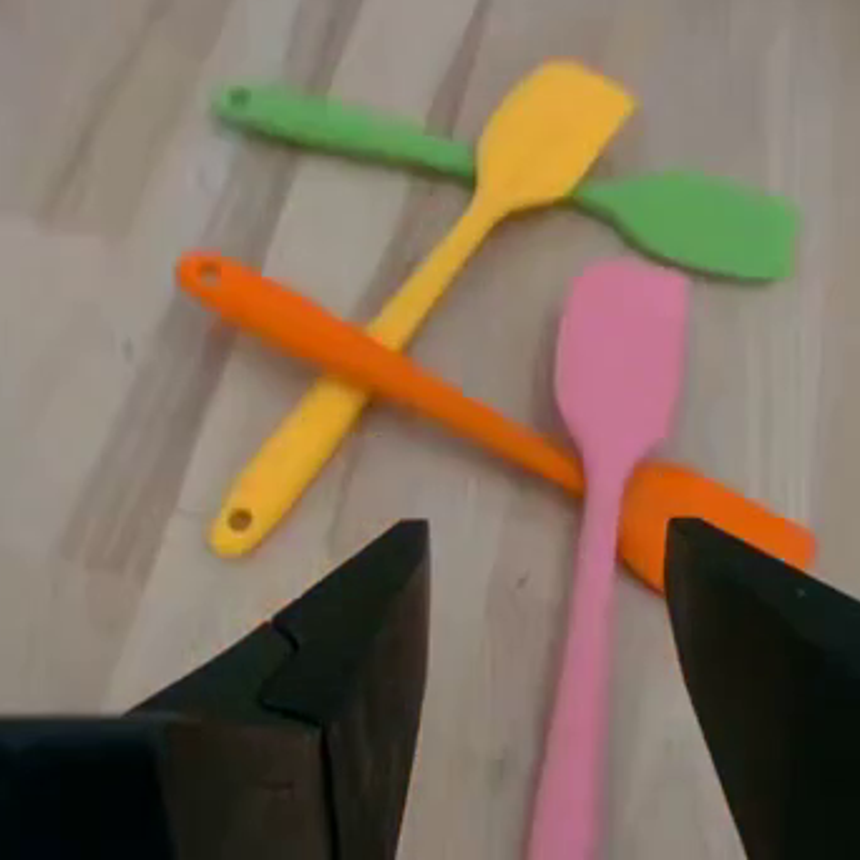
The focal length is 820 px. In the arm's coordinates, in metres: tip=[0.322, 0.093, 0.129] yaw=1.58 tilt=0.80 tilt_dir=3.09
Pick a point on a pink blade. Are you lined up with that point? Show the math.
Pink blade: at (622, 355)
Spot straight below the gripper: (480, 679)
Offset right in the picture ≈ 0.043 m
Offset up in the picture ≈ 0.093 m
Picture right, in the arm's axes = (cos(yaw), sin(yaw)) = (cos(1.58), sin(1.58)) = (-0.009, 1.000)
Picture up, in the arm's axes = (-sin(yaw), cos(yaw)) = (-1.000, -0.009)
Move = offset right × picture right + offset up × picture up = 0.043 × (-0.009, 1.000) + 0.093 × (-1.000, -0.009) = (-0.093, 0.042) m
Target = tip + move = (0.322, 0.093) + (-0.093, 0.042) = (0.229, 0.135) m
Length of the move = √((-0.093)² + 0.042²) = 0.102 m
Lined up (within 0.02 m)? 0.102 ≥ 0.02, so no
